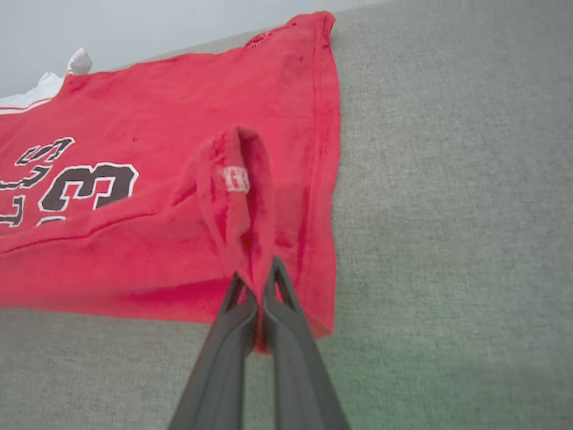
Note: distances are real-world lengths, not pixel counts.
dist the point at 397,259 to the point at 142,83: 26.1 cm
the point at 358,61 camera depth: 24.0 cm
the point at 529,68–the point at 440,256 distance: 15.3 cm
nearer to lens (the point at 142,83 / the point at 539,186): the point at 539,186
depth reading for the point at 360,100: 21.5 cm
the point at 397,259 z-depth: 15.6 cm
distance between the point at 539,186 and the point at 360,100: 11.5 cm
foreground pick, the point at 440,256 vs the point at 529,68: the point at 440,256
